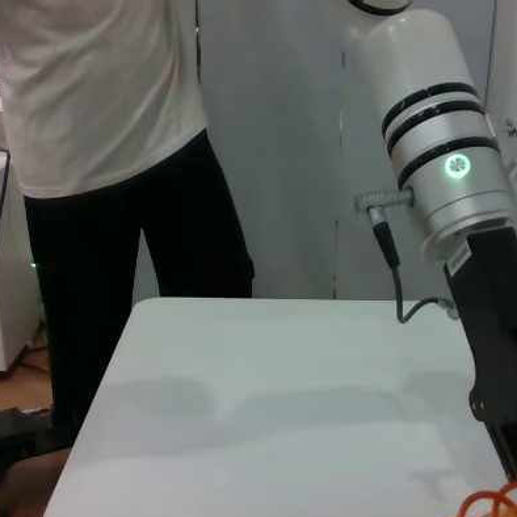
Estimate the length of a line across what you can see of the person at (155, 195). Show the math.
Physical span ≈ 32.4 cm
Opposite edges: (27, 220), (226, 182)
Span in the image = √((226 − 27)² + (220 − 182)²) = 203 px
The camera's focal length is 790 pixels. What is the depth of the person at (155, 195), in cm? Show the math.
Distance from the camera = focal length × physical span / span in the image = 790 × 32.4 / 203 = 126.1 cm
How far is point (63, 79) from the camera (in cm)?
110.2
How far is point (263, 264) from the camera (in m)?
2.018
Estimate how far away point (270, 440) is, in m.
0.532
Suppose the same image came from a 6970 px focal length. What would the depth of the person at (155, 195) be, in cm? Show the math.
Distance from the camera = focal length × physical span / span in the image = 6970 × 32.4 / 203 = 1112.5 cm
